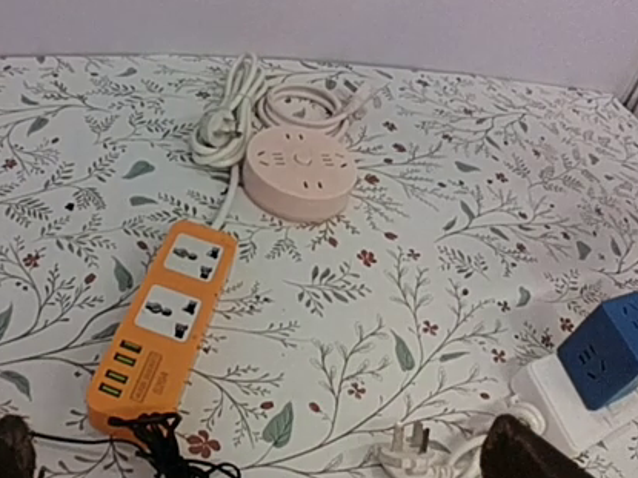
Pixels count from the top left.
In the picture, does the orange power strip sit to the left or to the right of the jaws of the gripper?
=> Left
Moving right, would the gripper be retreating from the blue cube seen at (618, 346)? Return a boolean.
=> False
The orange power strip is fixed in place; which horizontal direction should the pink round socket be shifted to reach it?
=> Left
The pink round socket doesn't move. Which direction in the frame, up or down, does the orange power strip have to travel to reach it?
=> Up
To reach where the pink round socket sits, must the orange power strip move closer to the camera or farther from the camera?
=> Farther
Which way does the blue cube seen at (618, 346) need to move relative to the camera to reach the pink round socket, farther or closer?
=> Farther
